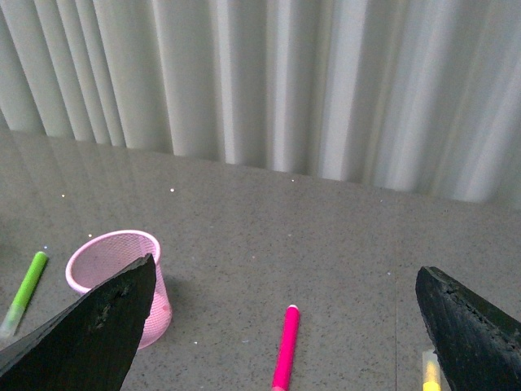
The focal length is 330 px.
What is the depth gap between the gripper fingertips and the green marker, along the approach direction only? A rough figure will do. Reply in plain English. Counting only the direction the gripper points, the green marker is ahead of the jaw tips by 0.21 meters.
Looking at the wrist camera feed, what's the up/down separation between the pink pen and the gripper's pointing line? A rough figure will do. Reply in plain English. In the gripper frame, the pink pen's up/down displacement from the approach line is 0.24 meters down.
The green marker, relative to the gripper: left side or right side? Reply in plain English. To bring the tool in line with the green marker, nudge it left.
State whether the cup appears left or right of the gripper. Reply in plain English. Relative to the end effector, the cup falls on the left.
